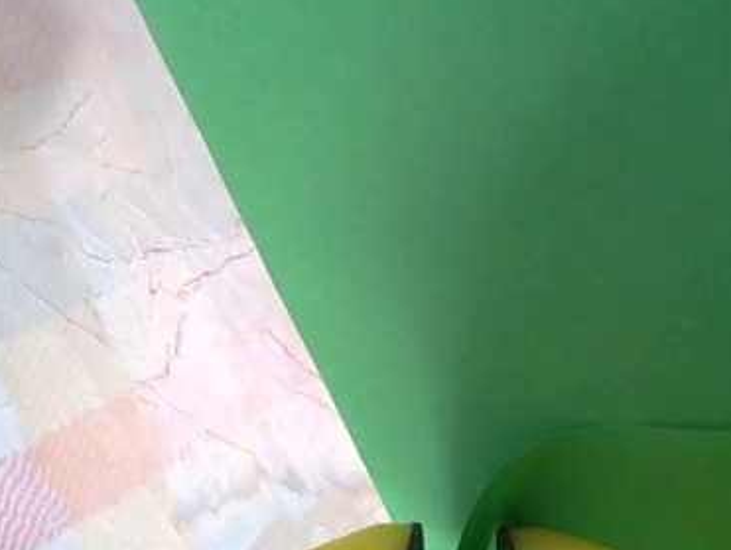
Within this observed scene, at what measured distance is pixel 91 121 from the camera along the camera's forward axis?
129 mm

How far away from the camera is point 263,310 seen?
11.3cm

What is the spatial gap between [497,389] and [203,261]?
57mm

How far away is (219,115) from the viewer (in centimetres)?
9.9

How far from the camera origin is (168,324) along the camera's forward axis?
14.1cm

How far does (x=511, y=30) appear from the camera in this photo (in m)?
0.061

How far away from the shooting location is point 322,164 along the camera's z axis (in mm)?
88

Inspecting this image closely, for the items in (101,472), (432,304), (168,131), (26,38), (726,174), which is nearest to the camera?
(726,174)

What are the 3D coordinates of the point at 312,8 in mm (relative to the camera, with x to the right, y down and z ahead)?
(-5, -27, 79)

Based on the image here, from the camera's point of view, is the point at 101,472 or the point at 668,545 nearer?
the point at 668,545

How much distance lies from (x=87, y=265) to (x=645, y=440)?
0.121 metres

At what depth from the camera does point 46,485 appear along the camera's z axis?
0.939 feet

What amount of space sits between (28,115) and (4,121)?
1.4 cm

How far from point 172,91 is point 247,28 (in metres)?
0.022

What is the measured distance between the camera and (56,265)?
0.565 ft

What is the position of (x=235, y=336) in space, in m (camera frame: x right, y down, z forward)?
(-0.020, 0.009, 0.123)

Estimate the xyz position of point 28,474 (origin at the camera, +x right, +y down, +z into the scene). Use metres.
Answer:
(-0.123, 0.074, 0.300)

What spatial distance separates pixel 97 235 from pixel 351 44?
3.43 inches

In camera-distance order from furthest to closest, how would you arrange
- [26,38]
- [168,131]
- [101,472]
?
[101,472] → [26,38] → [168,131]

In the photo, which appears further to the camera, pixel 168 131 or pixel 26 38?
pixel 26 38

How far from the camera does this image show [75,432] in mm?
222

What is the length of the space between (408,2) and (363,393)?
0.052 m

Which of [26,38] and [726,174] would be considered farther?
[26,38]
